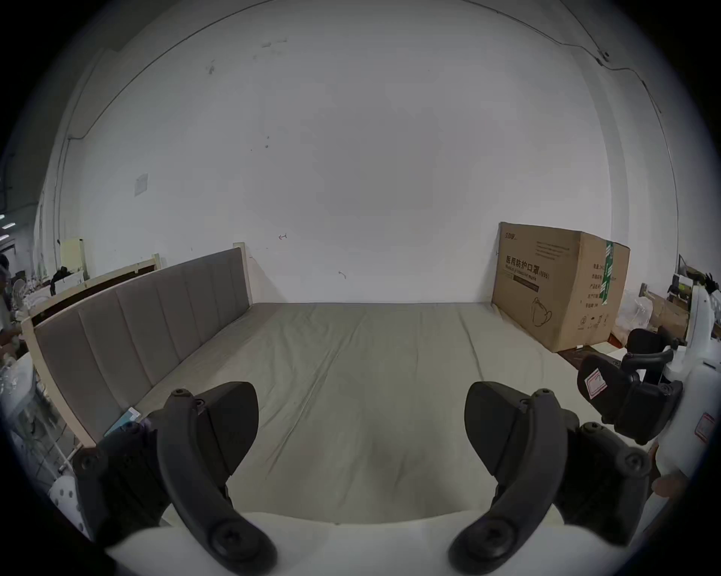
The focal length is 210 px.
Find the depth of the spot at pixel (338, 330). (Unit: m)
0.892 metres
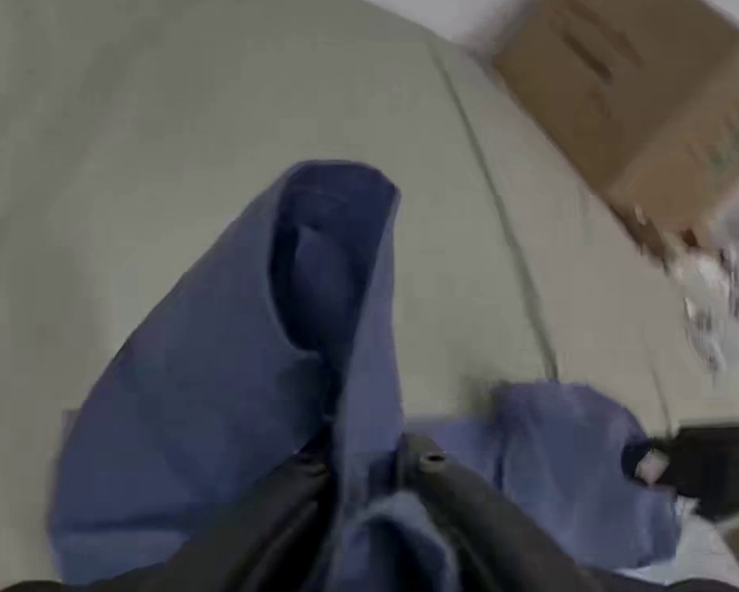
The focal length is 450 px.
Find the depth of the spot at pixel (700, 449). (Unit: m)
0.233 metres
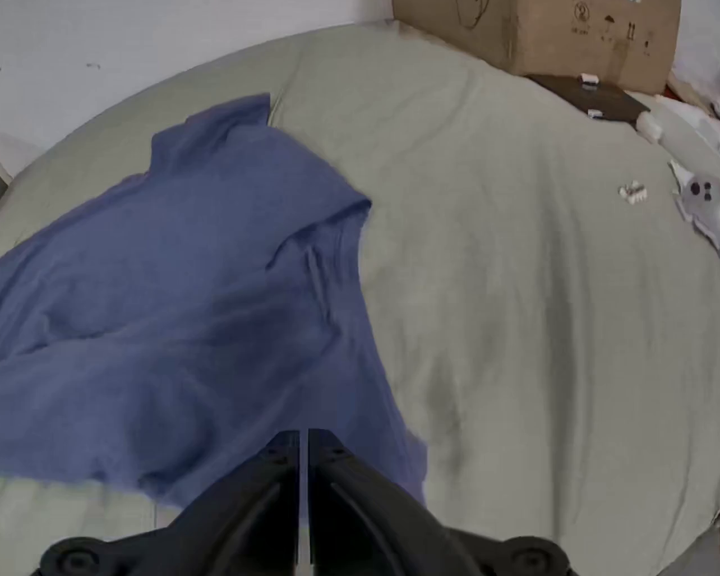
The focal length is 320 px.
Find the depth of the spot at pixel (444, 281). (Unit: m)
0.206 metres
